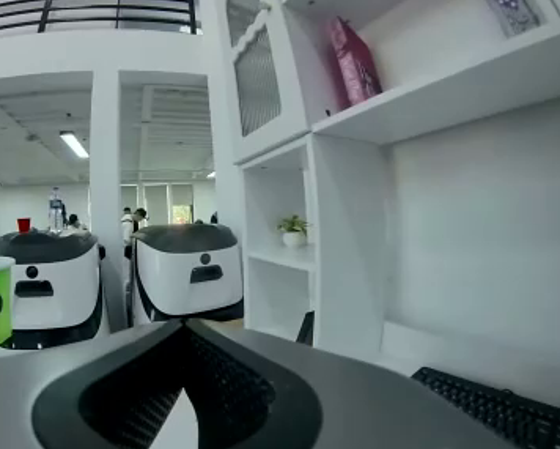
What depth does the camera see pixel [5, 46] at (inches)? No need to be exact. Approximately 28 inches
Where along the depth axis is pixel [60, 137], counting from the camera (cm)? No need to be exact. Approximately 212 centimeters
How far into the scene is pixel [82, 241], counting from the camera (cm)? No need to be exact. Approximately 79 centimeters
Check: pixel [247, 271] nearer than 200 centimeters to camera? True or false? True
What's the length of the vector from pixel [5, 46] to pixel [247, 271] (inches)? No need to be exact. Approximately 96 inches
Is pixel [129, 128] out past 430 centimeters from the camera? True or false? False
